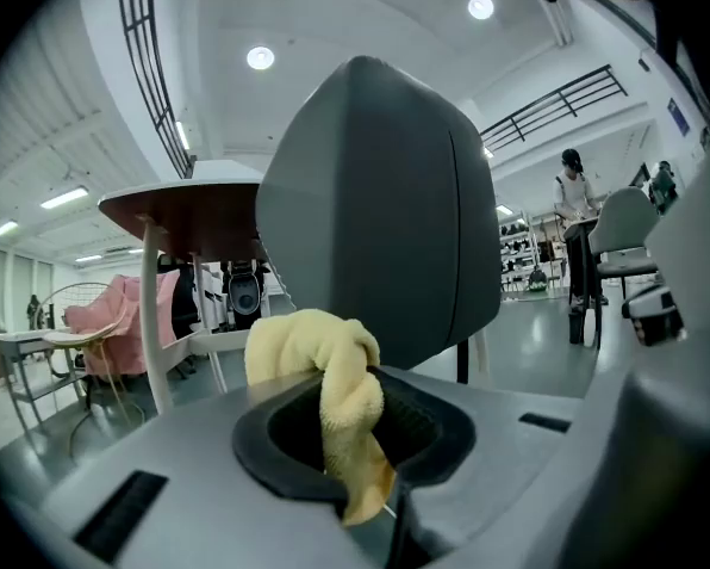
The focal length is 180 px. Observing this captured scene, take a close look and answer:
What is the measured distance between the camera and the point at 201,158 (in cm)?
362.1

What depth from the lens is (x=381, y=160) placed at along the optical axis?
15.9 cm

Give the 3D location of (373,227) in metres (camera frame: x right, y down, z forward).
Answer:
(0.017, -0.054, 0.164)

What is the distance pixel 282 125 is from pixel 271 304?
578.5 centimetres

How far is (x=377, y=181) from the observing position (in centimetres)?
16.0

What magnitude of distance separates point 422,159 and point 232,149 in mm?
7938

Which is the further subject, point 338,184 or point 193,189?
point 193,189

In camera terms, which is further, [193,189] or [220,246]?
[220,246]

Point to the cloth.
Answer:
(328,390)

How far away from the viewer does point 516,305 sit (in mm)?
1928

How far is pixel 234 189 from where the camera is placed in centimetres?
25.8

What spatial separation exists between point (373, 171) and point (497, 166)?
4.646 metres

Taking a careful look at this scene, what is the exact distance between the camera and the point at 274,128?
14.576ft

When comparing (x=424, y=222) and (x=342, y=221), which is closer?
(x=342, y=221)

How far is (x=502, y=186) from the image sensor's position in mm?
3244

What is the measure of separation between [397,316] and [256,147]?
7891 millimetres

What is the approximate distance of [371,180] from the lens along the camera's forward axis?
0.514 feet

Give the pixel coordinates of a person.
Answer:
(573,193)

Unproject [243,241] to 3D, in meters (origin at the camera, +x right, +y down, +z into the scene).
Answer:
(-0.377, -0.145, 0.541)
